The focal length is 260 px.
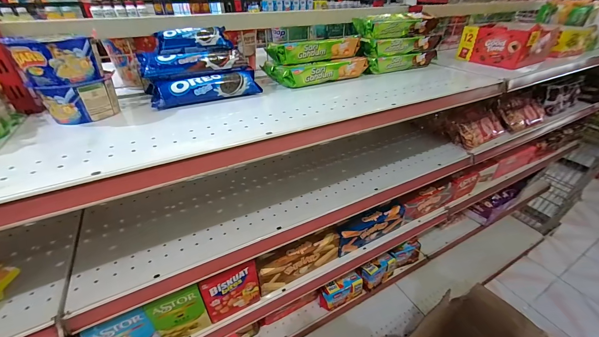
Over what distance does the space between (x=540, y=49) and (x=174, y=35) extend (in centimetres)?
83.9

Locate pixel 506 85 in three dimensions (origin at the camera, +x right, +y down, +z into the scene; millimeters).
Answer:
(465, -187, 587)

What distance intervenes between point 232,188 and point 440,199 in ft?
1.97

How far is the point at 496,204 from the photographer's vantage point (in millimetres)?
1109

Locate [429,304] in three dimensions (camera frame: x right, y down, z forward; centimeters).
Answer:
(53.9, 56.4, 108.8)

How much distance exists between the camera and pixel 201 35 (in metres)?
0.47

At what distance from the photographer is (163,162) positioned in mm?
328

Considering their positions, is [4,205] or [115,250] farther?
[115,250]

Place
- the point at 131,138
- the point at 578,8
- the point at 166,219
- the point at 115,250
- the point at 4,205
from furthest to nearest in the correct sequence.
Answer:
the point at 578,8 > the point at 166,219 > the point at 115,250 > the point at 131,138 > the point at 4,205

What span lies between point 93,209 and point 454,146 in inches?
35.34

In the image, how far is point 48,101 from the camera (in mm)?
380

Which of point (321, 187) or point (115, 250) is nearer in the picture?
point (115, 250)

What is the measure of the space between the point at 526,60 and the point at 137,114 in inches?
34.86

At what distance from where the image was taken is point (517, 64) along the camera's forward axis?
65.1 centimetres

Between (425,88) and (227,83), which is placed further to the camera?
(425,88)

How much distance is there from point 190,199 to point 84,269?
0.20m

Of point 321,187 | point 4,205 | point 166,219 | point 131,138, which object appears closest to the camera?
point 4,205

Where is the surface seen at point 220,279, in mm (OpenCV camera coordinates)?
(-148, 207, 488)

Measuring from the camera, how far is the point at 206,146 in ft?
1.16

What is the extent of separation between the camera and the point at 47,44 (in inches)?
13.48

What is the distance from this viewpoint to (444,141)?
789mm

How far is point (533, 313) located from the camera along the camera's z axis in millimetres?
1240

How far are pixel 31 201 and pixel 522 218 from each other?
80.50 inches
